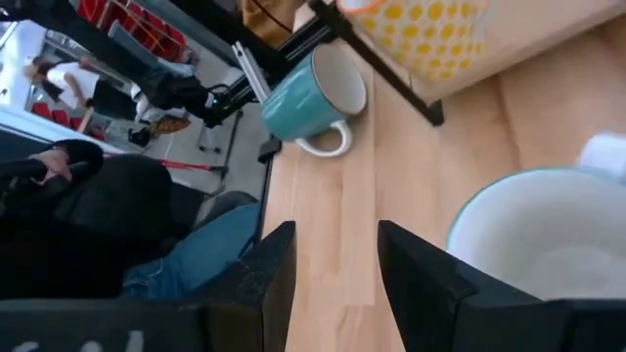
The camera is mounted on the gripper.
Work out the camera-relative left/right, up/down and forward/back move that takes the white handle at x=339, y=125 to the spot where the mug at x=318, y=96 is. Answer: 0.027 m left; 0.029 m up; 0.028 m back.
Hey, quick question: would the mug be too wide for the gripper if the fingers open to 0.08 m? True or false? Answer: True.
